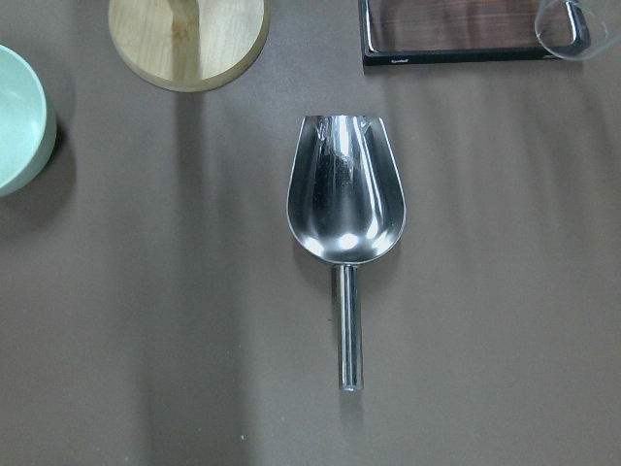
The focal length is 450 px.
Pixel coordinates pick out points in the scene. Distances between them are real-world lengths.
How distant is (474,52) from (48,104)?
37.7 cm

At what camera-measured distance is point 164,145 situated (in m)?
0.410

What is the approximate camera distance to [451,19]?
1.417ft

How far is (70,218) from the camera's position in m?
0.398

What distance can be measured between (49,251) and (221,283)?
154 mm

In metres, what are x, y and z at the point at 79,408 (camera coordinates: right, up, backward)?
(-0.196, -0.149, -0.376)

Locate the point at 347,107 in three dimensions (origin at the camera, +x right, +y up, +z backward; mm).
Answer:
(34, 117, -421)

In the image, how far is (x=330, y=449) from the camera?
37.7 cm

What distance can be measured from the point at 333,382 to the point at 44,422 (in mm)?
245

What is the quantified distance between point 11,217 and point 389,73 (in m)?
0.369

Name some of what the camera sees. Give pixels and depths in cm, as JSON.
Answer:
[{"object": "scoop", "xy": [346, 190], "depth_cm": 38.1}]

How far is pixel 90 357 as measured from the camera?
1.255 feet

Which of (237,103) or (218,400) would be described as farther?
(237,103)

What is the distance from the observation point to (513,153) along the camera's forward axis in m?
0.418

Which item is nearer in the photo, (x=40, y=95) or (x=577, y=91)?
(x=40, y=95)

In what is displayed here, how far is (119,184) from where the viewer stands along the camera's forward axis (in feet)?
1.325

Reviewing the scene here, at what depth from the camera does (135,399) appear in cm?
37.9

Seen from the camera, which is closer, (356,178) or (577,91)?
(356,178)
